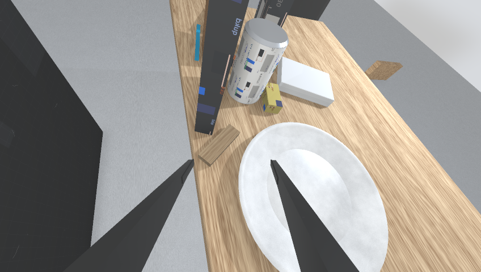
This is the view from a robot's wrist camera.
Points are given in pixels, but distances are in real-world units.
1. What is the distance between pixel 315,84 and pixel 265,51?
200 mm.
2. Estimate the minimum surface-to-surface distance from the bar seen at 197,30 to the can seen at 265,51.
79 mm.
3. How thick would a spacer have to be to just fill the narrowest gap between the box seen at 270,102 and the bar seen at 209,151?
77 mm.
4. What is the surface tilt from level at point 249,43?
90 degrees.
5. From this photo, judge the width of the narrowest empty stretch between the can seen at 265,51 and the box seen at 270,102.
5 mm.
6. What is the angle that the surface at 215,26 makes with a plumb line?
0 degrees.
